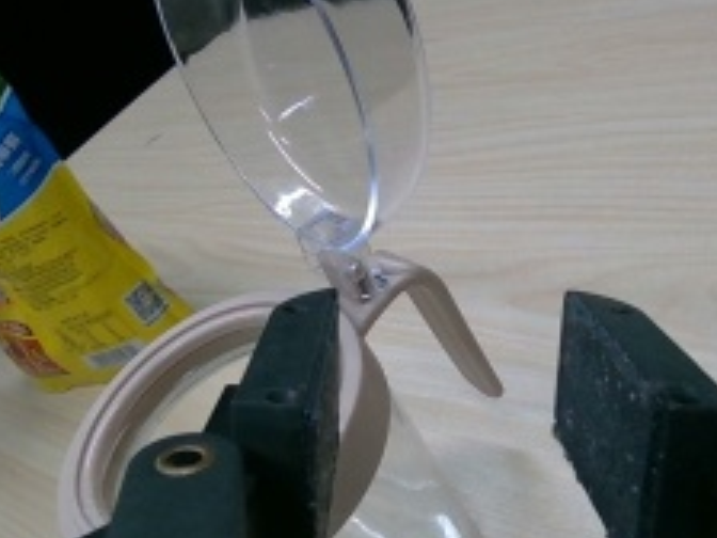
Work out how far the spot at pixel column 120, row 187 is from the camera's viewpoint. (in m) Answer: 0.546 m
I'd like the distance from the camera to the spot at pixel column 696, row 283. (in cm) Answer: 24.8 cm
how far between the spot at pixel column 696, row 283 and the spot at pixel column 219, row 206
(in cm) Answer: 29.7 cm
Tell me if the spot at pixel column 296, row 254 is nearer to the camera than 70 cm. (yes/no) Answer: yes
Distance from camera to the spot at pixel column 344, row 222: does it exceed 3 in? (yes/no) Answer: yes
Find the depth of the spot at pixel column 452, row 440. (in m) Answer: 0.241 m
